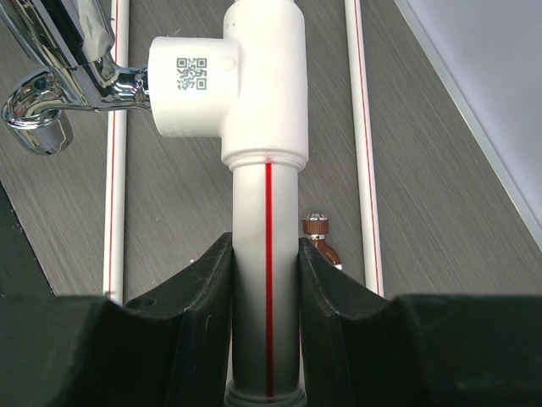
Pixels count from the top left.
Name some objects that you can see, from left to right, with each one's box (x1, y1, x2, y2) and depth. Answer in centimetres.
- chrome faucet: [0, 0, 150, 155], 10.3 cm
- white pipe with red stripe: [102, 0, 130, 304], 47.6 cm
- white pipe with red stripe: [226, 162, 303, 406], 11.2 cm
- brown valve: [303, 214, 342, 270], 48.2 cm
- white pipe with red stripe: [345, 0, 384, 296], 50.5 cm

